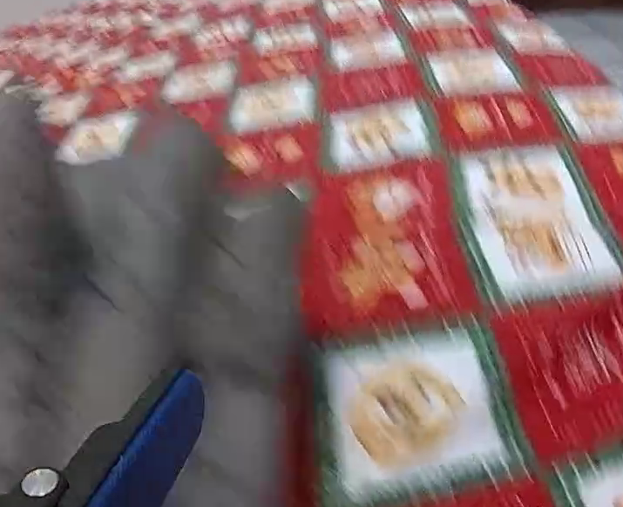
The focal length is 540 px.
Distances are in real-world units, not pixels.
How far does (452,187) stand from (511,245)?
70mm

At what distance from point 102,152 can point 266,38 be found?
0.28m

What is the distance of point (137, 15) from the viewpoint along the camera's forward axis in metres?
0.94

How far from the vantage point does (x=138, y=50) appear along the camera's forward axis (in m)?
0.74

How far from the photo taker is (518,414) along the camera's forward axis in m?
0.22

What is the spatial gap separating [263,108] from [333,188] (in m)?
0.16

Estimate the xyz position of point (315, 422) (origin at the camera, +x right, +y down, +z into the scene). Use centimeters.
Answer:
(0.0, 7.8, 24.2)

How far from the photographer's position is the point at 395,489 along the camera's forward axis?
0.21 meters

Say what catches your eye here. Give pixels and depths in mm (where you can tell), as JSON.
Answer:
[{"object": "coat", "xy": [64, 262]}, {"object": "bedspread", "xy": [586, 314], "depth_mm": 243}]

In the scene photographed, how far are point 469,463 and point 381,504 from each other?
0.04m

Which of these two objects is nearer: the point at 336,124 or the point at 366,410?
the point at 366,410

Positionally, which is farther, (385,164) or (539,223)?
(385,164)

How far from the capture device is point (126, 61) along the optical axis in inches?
27.84

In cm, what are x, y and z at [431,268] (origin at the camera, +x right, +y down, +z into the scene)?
(6.7, 0.9, 29.6)

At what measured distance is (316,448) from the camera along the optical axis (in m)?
0.23

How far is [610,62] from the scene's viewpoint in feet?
5.78

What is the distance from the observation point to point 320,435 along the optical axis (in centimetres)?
23.6
